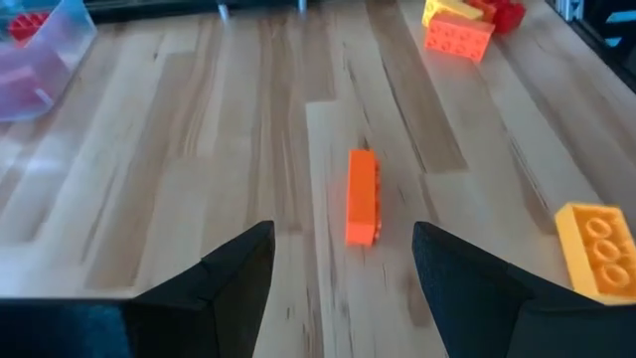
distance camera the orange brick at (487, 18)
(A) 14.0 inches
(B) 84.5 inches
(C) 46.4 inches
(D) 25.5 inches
A
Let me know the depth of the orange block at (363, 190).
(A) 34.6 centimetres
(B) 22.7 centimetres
B
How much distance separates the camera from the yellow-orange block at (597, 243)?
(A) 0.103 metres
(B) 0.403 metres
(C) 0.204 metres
C
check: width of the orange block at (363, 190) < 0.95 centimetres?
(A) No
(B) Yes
A
